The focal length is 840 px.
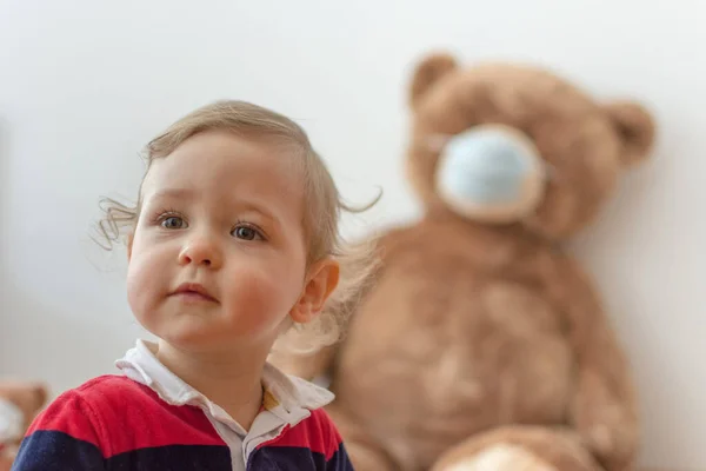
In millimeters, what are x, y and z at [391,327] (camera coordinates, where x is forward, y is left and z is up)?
(1332, -61, -146)

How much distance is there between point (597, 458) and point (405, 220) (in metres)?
0.51

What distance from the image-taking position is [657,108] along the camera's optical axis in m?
1.53

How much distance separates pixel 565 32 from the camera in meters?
1.57

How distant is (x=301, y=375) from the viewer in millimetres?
1316

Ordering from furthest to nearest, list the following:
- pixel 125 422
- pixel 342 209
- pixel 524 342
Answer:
1. pixel 524 342
2. pixel 342 209
3. pixel 125 422

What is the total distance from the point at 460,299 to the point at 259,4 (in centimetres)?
69

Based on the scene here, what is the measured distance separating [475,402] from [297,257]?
675mm

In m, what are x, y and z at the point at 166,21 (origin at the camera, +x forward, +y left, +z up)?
(1.51, 0.33, 0.38)

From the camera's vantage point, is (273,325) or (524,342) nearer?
(273,325)

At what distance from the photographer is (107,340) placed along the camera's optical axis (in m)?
1.41

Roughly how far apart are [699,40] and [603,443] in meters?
0.75

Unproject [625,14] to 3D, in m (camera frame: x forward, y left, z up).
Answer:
(1.55, -0.50, 0.41)

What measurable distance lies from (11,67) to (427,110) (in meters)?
0.70

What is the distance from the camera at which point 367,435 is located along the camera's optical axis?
1297 mm

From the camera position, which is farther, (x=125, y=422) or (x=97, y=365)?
(x=97, y=365)

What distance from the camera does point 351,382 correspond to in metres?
1.34

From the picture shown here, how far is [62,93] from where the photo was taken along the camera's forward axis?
1.43 meters

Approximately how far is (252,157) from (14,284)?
3.09ft

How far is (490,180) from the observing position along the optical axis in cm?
134

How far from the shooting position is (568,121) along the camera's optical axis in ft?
4.54

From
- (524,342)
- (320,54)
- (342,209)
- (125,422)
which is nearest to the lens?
(125,422)
